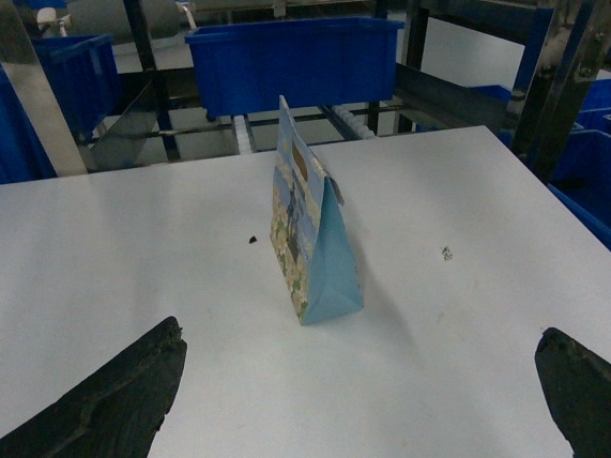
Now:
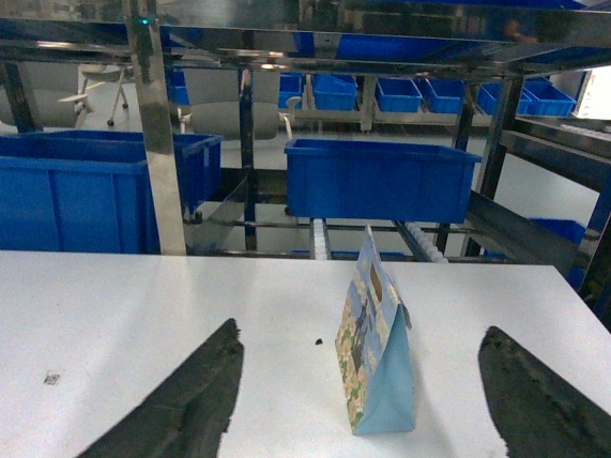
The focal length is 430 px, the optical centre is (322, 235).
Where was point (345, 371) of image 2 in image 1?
[284, 265]
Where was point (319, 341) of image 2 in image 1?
[253, 239]
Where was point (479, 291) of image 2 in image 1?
[414, 162]
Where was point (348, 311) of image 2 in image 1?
[277, 201]
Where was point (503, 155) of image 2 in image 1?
[426, 20]
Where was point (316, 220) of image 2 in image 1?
[236, 117]
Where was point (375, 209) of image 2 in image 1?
[298, 95]
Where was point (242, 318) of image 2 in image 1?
[164, 230]
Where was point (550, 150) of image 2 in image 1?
[473, 5]
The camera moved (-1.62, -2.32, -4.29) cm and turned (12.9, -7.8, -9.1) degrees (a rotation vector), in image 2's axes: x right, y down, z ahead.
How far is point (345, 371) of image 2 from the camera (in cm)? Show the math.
Match in image 1: (284, 265)
Lens distortion: small
Corrected for the turn = (284, 265) rotated by (-12.9, 7.8, 9.1) degrees = (330, 363)
Disparity in x = 330 − 345 = -15 px
Pixels from centre = 330 − 322 = 8 px
Depth = (focal length × move right − pixels from centre × move ahead) ÷ disparity = (430 × (-1.62) − 8 × (-4.29)) ÷ (-15) = (-696.6 − (-34.32)) ÷ (-15) = -662.28 ÷ (-15) = 44.2 cm
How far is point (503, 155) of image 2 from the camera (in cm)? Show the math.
Match in image 1: (426, 20)
Lens distortion: small
Corrected for the turn = (426, 20) rotated by (-12.9, 7.8, 9.1) degrees = (504, 146)
Disparity in y = 146 − 155 = -9 px, too small to triangulate
Depth by eye ≈ 122.0 cm
